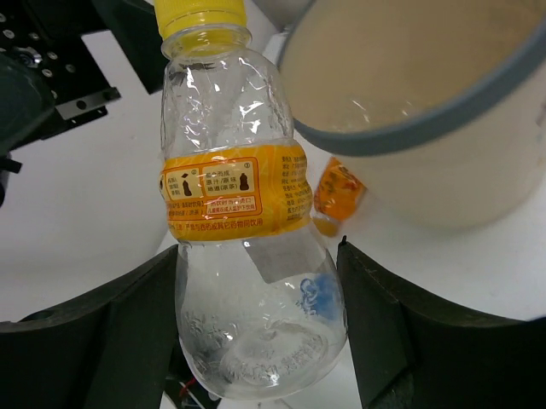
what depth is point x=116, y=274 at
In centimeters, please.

~76.7 centimeters

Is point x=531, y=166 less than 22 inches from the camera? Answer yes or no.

yes

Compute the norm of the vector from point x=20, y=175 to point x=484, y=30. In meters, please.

~0.756 meters

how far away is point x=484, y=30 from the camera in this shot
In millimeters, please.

~368 millimeters

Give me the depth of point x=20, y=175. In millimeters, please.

~614 millimeters

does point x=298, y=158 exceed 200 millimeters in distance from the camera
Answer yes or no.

no

